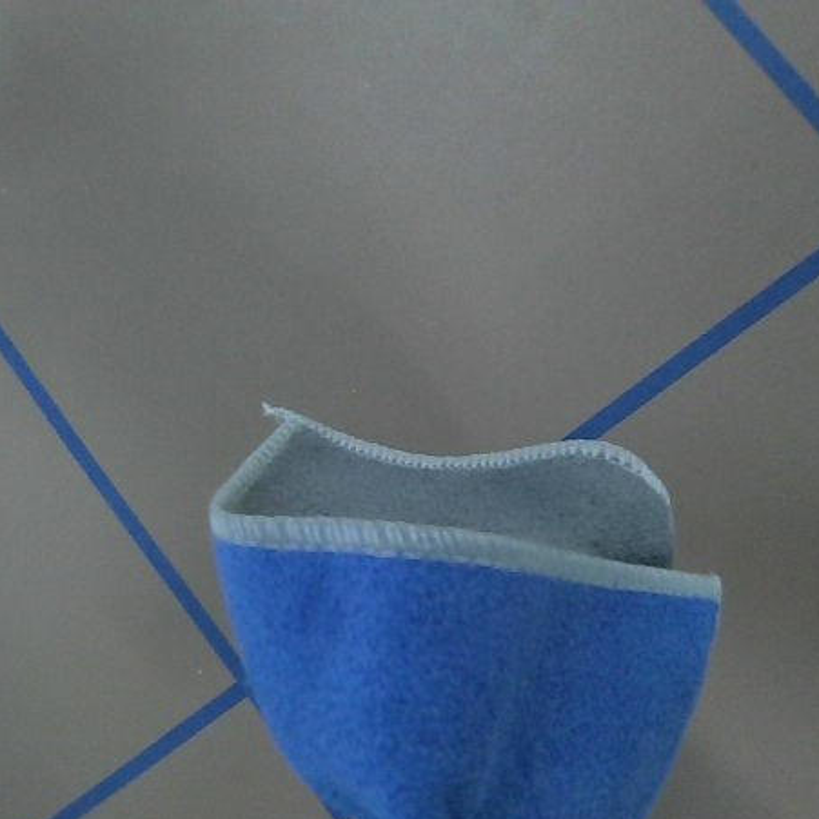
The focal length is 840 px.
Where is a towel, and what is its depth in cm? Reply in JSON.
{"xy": [387, 658], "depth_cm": 15.7}
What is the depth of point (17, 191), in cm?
48.2
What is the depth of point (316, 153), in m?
0.434
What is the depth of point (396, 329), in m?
0.428
